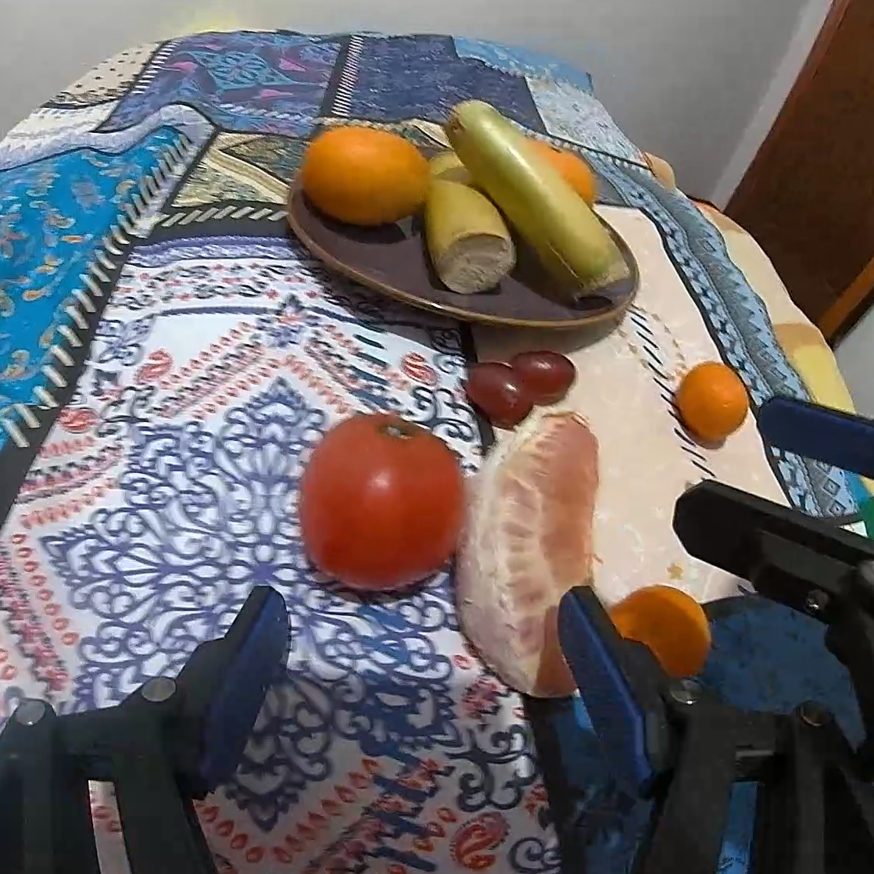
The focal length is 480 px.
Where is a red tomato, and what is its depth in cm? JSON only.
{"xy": [382, 485], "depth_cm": 11.4}
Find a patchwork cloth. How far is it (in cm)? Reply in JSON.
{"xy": [109, 313], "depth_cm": 17.3}
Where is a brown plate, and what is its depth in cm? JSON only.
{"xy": [386, 259], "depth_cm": 21.0}
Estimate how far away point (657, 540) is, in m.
0.162
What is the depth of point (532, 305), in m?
0.211
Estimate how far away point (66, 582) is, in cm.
11.1
